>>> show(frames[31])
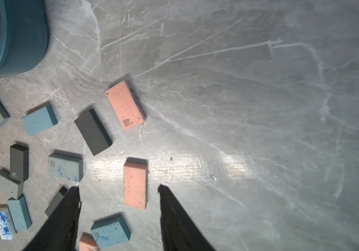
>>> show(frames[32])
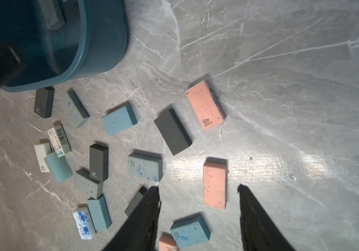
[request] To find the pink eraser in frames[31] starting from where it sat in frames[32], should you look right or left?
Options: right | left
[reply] left
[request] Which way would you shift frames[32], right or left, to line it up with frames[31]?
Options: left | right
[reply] left
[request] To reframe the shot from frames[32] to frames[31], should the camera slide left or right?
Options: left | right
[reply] right
